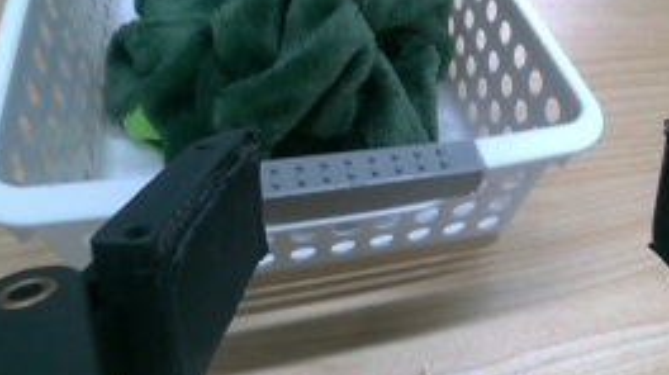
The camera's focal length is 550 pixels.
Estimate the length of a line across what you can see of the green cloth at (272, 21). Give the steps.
Actual size: about 13.4 cm
Opposite edges: (123, 25), (448, 18)
Size in pixels = sqrt((448 - 123)^2 + (25 - 18)^2) = 325 px
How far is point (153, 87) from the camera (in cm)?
19.9
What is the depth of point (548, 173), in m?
0.249
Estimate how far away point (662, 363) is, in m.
0.197
